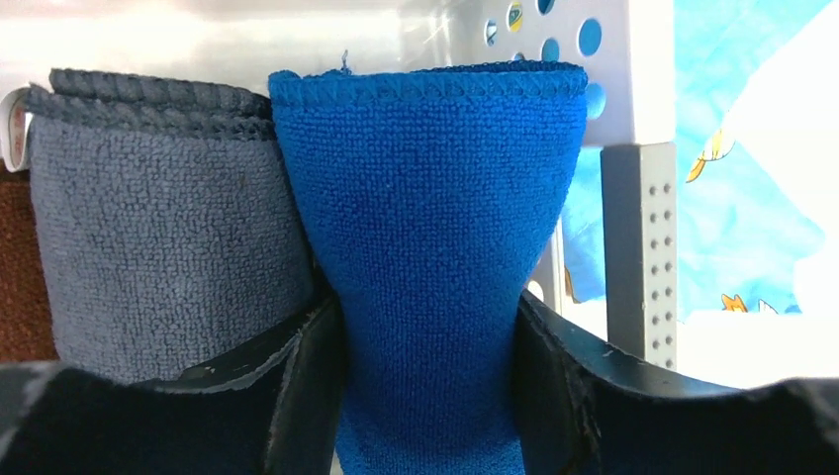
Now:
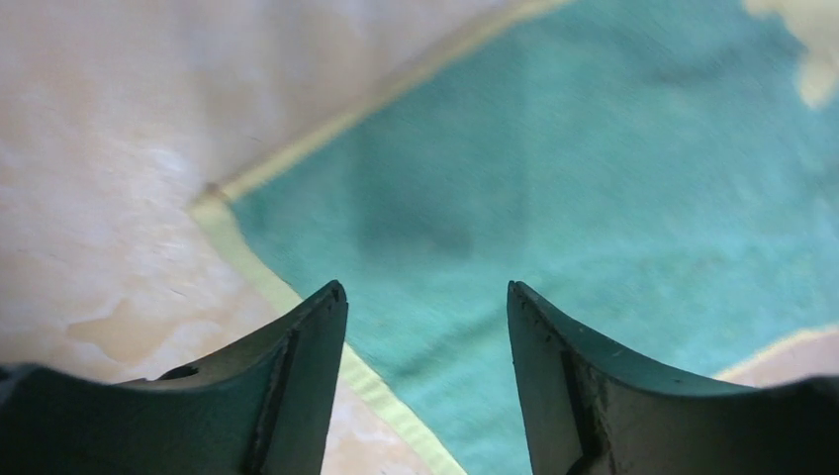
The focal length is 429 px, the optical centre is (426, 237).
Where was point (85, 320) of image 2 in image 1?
out of view
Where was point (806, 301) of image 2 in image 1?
out of view
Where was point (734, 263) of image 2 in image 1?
out of view
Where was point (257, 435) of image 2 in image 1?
on the gripper
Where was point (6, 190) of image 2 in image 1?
out of view
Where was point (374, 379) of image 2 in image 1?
out of view
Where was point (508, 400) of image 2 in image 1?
out of view
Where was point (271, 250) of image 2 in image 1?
out of view
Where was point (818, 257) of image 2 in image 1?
out of view
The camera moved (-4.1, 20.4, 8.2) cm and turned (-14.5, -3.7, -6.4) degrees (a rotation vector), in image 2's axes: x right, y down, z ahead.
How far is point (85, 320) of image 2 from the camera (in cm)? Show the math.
In image 1: out of view, so can't triangulate
Depth by eye ≈ 17.3 cm
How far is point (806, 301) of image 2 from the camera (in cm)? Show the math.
In image 1: out of view, so can't triangulate
Depth by eye ≈ 23.8 cm
